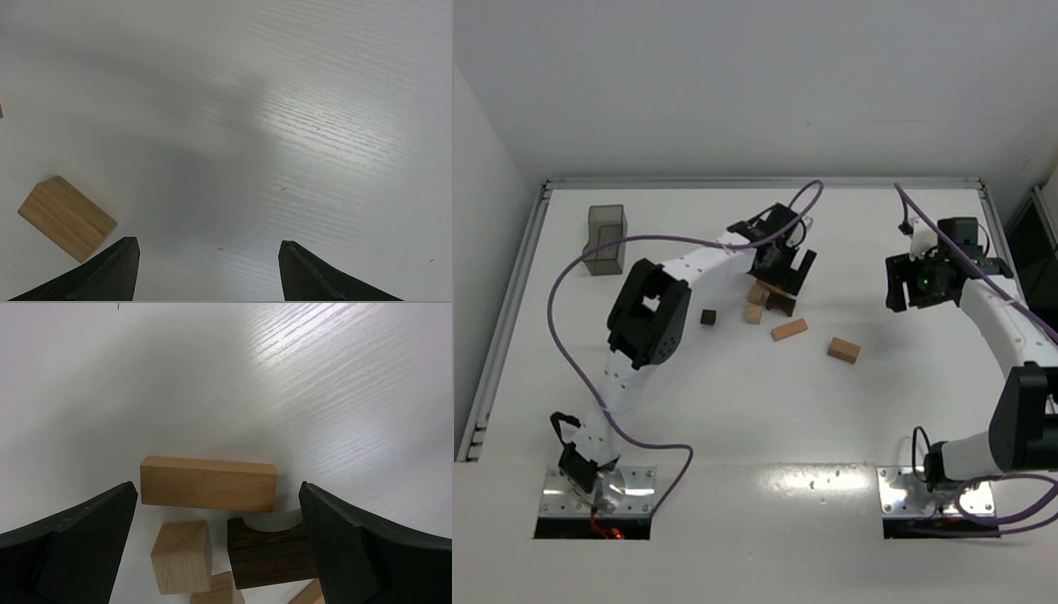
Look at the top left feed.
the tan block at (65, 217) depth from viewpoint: 247 mm
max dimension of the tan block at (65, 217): 60 mm
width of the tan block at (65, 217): 40 mm
